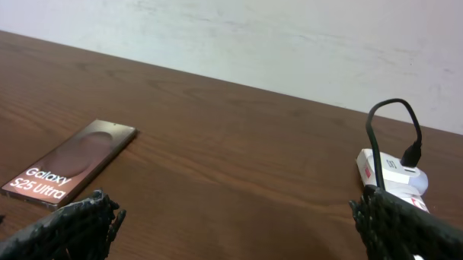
The black plug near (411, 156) would linger in the frame longest under a pan in which direction, right or left?
Answer:
right
If this image is rotated 90 degrees counterclockwise, would the black plug end up above or below the gripper?
Answer:
above
After a quarter turn to the left, which edge would the phone be closer to, the top or bottom?
Answer:
bottom
Reading the camera's view from left to right, is the gripper reached after the phone?
Answer:
yes
